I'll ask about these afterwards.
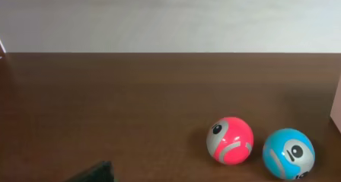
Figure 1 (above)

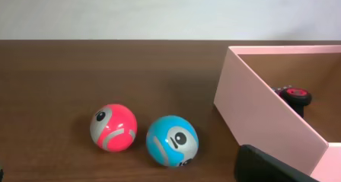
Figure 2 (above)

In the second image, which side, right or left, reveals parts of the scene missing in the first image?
right

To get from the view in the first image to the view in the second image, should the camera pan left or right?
right

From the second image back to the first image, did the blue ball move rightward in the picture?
yes

